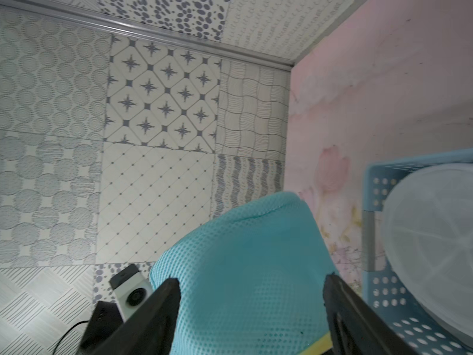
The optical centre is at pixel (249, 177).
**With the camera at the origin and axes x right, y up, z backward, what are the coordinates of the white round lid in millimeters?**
(235, -60, -223)

